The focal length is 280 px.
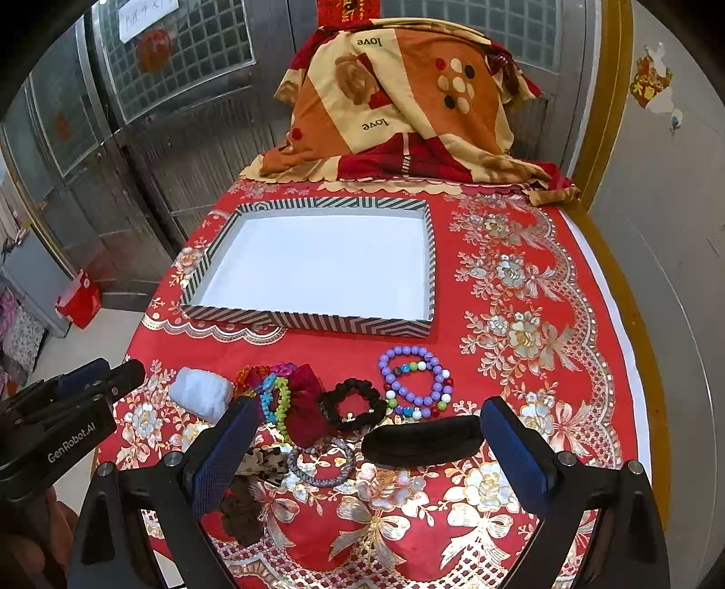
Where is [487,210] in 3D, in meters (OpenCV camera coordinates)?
(0.223, -0.205, 0.449)

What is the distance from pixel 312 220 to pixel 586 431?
1.640 feet

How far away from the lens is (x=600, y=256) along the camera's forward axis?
0.371 metres

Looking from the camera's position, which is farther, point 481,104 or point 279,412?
point 481,104

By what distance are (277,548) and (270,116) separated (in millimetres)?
979

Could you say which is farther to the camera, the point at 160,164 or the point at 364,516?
the point at 160,164

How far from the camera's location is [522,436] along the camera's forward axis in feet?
0.258

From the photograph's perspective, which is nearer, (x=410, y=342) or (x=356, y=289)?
(x=410, y=342)

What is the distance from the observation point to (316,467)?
0.241 m

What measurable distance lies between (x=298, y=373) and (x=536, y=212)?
51.4 cm

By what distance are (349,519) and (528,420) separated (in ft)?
0.678

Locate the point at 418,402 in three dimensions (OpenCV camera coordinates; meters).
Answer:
(0.052, 0.079, 0.265)

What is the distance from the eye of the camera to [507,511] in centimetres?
19.9

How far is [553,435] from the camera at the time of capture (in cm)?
23.3

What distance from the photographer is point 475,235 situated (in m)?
0.409

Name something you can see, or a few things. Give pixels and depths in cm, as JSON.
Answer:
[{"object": "striped tray", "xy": [349, 324], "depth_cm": 30.1}, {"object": "black hair clip", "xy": [422, 441], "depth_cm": 21.1}]

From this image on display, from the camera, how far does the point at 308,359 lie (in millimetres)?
307

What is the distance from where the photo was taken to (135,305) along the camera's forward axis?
147.7 cm
